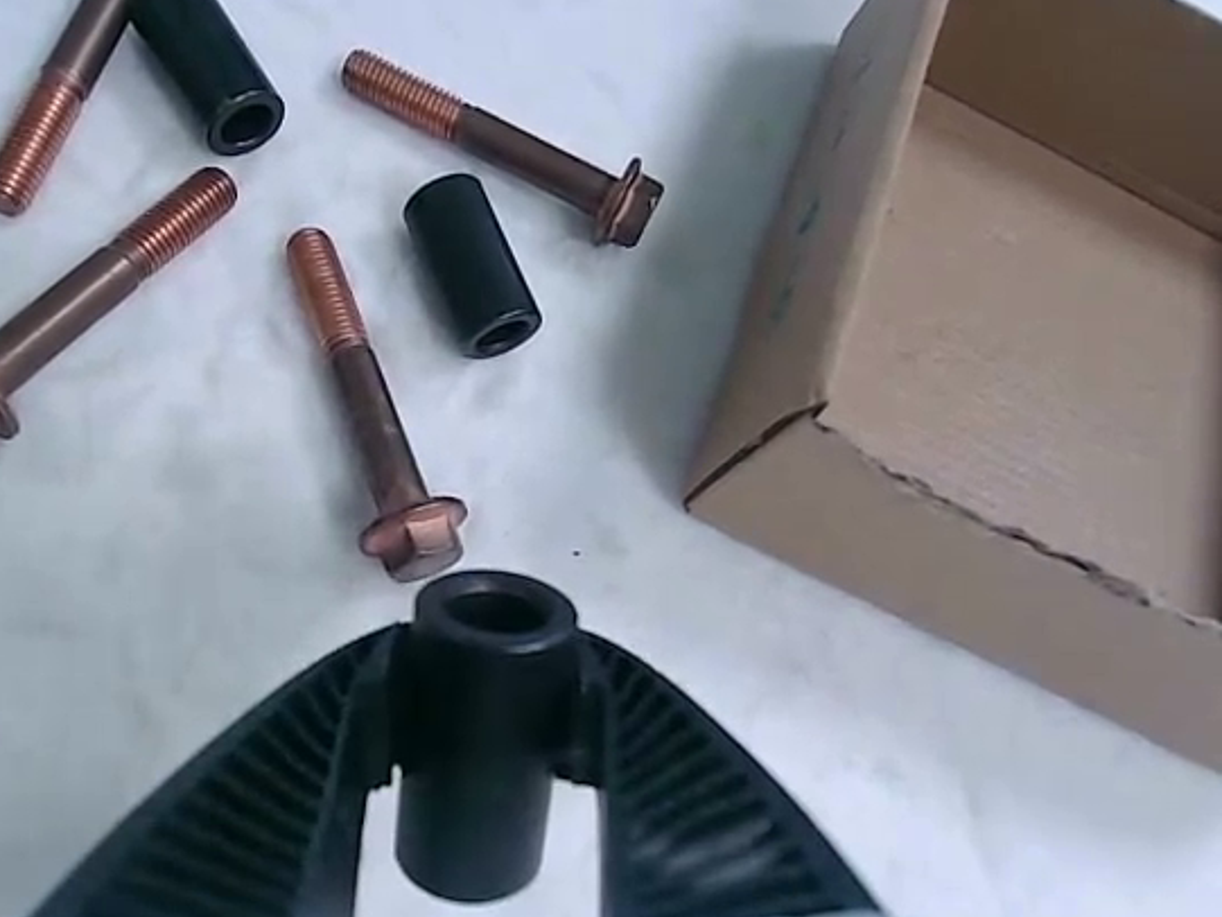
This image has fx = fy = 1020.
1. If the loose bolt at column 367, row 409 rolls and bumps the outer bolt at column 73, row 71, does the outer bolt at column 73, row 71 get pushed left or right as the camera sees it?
Left.
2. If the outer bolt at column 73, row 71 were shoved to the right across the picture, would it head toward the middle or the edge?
The middle.
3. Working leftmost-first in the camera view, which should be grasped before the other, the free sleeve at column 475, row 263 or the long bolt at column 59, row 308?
The long bolt.
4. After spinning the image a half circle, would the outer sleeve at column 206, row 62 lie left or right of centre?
Right.
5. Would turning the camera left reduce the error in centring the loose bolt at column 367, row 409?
Yes.
